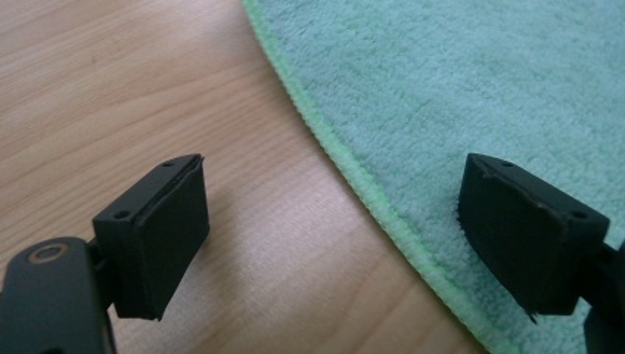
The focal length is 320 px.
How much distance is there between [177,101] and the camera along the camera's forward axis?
4.86 inches

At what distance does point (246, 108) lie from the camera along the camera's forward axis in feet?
0.398

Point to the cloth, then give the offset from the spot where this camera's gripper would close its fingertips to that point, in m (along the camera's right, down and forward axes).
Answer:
[457, 81], offset (0.042, -0.036, 0.002)

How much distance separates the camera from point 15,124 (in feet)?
0.396

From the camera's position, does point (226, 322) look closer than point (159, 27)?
Yes

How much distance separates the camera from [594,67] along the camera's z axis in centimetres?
11.6

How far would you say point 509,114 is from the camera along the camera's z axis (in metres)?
0.107

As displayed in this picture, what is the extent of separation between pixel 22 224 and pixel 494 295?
5.76 inches

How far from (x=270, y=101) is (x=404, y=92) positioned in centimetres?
4.9

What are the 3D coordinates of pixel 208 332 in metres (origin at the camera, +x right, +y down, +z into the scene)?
(-0.030, 0.045, 0.091)

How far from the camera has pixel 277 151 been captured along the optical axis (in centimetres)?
11.4

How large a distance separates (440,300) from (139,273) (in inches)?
3.03

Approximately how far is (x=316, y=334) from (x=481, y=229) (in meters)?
0.054

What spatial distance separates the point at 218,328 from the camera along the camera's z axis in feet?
0.301

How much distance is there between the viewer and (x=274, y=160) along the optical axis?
0.369ft

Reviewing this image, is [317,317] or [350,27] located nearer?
[317,317]

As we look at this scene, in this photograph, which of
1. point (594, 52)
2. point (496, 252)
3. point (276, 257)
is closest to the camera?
point (496, 252)

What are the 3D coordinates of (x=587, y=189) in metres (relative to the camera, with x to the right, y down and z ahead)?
(0.082, 0.004, 0.095)
